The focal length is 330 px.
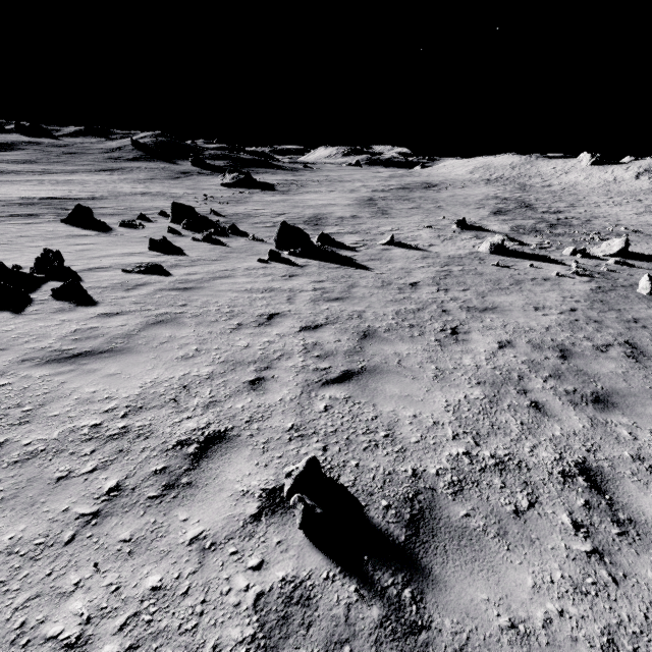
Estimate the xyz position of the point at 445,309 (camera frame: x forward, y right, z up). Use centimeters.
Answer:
(883, 324, 46)

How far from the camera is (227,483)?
2.97 meters

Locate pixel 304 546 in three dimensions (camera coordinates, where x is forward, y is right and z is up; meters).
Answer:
(2.50, -0.17, -1.69)

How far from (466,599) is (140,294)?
8.44 metres

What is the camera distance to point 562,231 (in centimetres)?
2391

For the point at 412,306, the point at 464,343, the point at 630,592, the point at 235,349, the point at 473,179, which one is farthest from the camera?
the point at 473,179

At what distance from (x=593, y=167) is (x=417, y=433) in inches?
3247

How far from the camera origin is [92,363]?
4832 millimetres

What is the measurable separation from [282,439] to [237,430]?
52cm

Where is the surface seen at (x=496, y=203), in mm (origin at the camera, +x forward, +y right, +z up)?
(38812, 20316, 14615)

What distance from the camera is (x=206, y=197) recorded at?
3331 cm

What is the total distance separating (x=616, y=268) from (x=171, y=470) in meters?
19.5

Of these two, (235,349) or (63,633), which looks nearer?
(63,633)

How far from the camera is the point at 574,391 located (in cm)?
536

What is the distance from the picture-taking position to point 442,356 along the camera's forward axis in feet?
20.1

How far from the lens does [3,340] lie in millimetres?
5301

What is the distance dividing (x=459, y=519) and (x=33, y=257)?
15.2m

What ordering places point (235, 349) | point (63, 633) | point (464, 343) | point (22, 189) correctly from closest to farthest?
point (63, 633) < point (235, 349) < point (464, 343) < point (22, 189)

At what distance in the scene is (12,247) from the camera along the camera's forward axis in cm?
1325

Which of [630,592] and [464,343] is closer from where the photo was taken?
[630,592]

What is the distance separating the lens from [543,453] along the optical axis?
3830 mm

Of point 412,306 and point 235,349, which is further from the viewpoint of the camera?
point 412,306

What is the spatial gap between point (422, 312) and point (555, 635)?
6.84 m
